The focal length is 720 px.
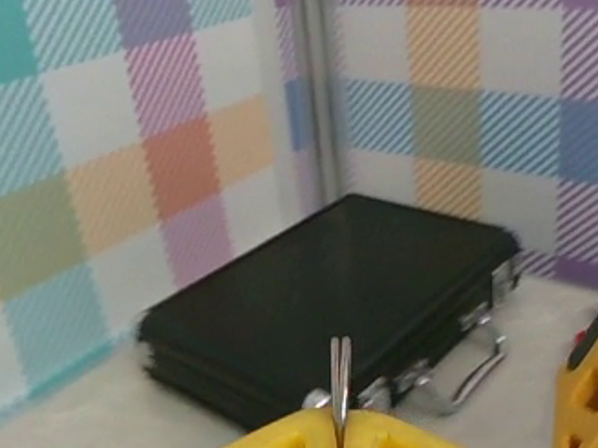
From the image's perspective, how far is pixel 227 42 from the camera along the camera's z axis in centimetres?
77.0

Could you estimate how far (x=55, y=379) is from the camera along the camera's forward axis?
26.64 inches

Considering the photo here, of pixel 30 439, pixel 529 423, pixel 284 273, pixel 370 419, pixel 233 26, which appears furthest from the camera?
pixel 233 26

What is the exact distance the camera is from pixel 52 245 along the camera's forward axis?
25.55 inches

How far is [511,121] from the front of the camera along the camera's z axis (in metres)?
0.75

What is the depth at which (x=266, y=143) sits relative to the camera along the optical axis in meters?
0.84

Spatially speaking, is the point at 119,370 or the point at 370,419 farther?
the point at 119,370

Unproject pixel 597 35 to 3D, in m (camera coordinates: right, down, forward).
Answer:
(0.282, -0.178, 0.655)

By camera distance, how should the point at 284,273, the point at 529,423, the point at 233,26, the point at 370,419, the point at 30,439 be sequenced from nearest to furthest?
the point at 370,419 < the point at 529,423 < the point at 30,439 < the point at 284,273 < the point at 233,26

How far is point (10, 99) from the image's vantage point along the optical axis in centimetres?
59.5

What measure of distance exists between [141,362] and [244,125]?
0.961 feet

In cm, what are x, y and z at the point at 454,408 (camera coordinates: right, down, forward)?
(11.7, 13.8, 54.1)

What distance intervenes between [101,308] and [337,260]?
236 millimetres

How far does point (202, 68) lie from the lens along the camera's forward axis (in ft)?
2.46

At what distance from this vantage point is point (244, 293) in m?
0.61

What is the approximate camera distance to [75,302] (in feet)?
2.23

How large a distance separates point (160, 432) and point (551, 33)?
1.669 feet

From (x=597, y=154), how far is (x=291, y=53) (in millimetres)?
366

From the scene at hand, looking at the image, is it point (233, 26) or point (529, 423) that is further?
point (233, 26)

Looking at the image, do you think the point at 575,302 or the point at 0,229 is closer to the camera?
the point at 0,229

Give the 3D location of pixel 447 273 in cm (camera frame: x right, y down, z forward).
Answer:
(12.5, 4.1, 60.4)

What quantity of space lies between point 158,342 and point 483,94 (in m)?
0.42

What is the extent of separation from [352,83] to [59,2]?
0.37m
